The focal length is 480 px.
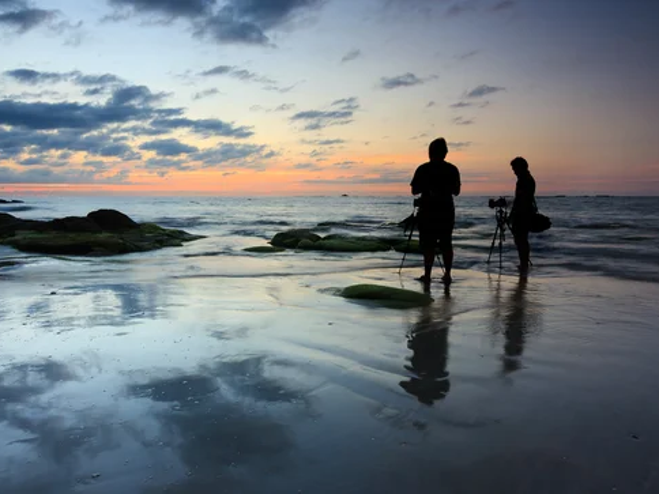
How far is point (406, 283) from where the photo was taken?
30.4 ft

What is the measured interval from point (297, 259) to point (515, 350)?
30.7 feet

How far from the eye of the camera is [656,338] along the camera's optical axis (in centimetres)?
510

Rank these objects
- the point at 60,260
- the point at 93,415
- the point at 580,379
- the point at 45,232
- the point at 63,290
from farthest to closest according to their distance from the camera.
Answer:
the point at 45,232 → the point at 60,260 → the point at 63,290 → the point at 580,379 → the point at 93,415

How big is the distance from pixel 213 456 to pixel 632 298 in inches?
285

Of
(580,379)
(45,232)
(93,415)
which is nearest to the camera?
(93,415)

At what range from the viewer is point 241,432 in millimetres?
2893

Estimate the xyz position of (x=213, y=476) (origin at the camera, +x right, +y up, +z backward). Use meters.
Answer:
(-0.59, -1.16, -2.42)

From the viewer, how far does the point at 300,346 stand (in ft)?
15.5

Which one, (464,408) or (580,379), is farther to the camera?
(580,379)

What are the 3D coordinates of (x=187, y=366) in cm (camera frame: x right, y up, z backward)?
(-121, -102, -407)

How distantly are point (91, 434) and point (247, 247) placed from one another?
15566 mm

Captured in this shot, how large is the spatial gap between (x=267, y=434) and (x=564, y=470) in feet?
5.23

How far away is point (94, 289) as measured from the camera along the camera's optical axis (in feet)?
26.5

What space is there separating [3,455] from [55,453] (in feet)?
0.90

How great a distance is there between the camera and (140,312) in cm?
623

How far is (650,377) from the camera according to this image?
3.85 m

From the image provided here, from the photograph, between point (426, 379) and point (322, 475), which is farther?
point (426, 379)

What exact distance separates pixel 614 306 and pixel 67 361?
683cm

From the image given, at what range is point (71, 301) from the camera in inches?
274

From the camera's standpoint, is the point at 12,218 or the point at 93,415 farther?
the point at 12,218

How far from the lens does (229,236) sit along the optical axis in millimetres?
25005

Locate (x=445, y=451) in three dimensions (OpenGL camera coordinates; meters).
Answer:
(0.63, -1.12, -2.66)
